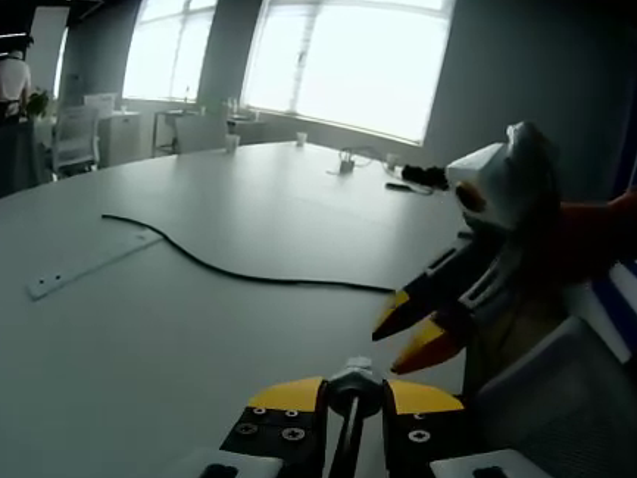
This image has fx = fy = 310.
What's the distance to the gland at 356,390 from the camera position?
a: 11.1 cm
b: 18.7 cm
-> a
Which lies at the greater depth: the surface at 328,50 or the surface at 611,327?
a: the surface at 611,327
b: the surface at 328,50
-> b
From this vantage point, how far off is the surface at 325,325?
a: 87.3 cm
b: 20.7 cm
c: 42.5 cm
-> c
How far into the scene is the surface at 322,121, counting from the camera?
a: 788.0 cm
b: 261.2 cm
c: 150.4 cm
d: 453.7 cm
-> b
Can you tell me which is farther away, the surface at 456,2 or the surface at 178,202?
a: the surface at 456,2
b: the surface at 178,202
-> a
